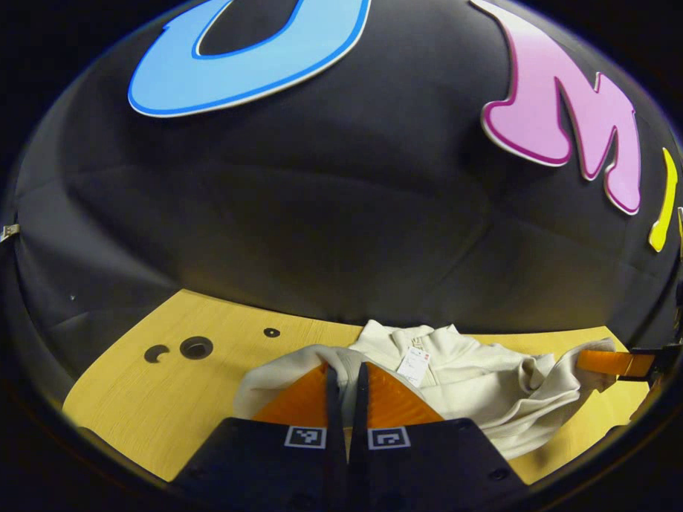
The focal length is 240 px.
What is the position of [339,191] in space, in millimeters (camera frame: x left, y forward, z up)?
(2, 203, 65)

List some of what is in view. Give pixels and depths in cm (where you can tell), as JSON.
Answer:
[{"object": "wooden table", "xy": [173, 399]}, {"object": "cream garment", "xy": [470, 383], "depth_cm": 23.9}]

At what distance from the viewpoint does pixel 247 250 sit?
0.869 feet

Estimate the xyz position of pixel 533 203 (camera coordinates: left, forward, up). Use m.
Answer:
(-0.191, 0.175, 0.062)

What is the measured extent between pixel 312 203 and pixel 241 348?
0.26m

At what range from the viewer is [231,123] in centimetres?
16.7

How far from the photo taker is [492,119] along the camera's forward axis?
136mm

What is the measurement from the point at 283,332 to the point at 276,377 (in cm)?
24.1

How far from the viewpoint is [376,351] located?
1.007 ft

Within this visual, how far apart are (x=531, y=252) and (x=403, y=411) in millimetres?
250

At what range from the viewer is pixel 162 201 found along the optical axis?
0.750 ft

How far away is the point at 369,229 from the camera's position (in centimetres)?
22.6

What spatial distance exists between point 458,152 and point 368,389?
8.01 inches

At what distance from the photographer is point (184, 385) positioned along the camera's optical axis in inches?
8.43

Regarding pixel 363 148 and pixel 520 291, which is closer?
pixel 363 148

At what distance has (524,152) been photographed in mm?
143

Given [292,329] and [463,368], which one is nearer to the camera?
[463,368]

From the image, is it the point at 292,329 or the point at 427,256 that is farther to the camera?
the point at 292,329
